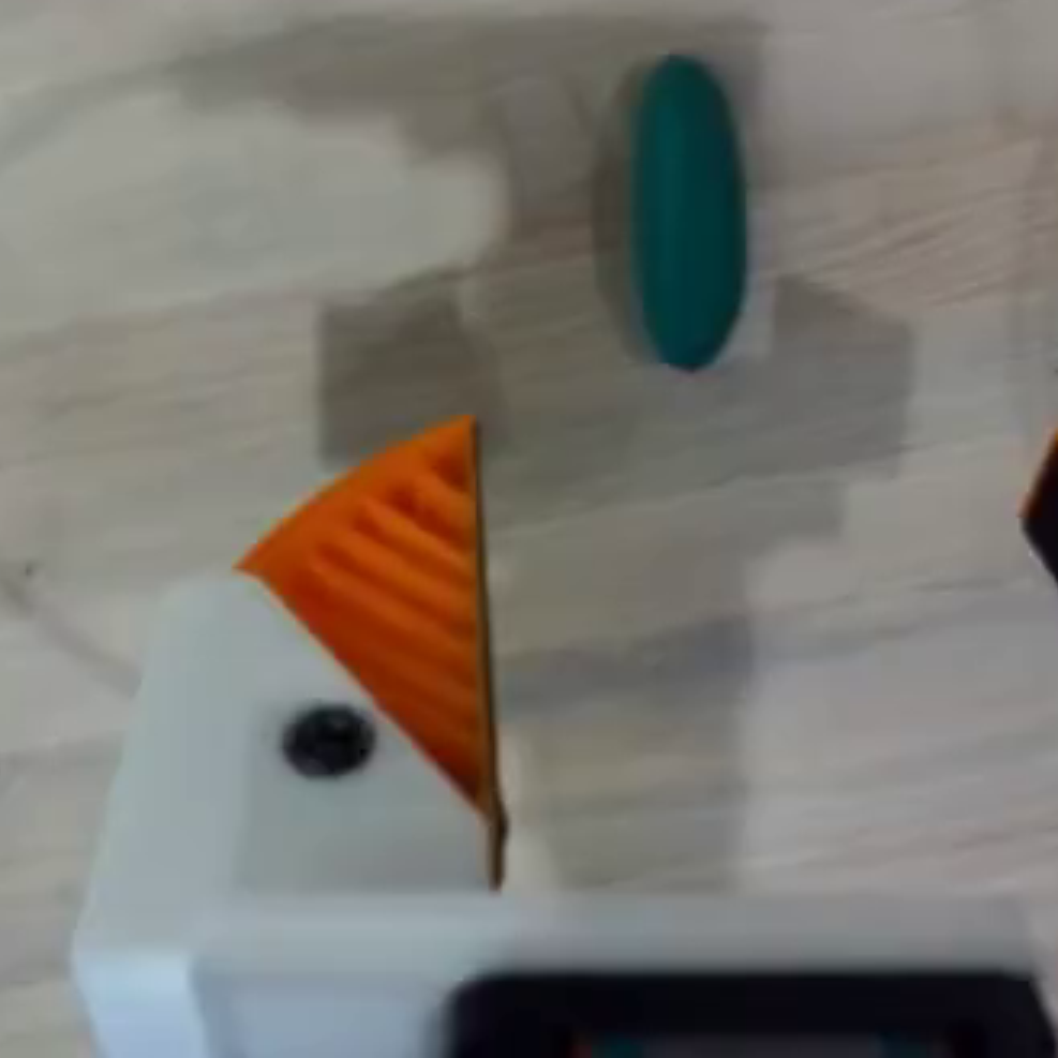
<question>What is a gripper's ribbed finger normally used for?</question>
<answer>It is used to grip objects without them slipping.</answer>
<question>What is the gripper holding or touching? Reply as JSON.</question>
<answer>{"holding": null, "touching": null}</answer>
<question>What's the actual width across the thing near x=683, y=165? A rough figure will do. Say it as you would aloud.</question>
<answer>three centimetres</answer>
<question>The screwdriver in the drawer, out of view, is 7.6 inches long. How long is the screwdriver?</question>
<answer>7.6 inches</answer>
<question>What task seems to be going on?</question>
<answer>Reaching for an object</answer>
<question>Camera-to-thing near x=683, y=165 range? A rough figure will do. Say it as you would aloud.</question>
<answer>thirty-four centimetres</answer>
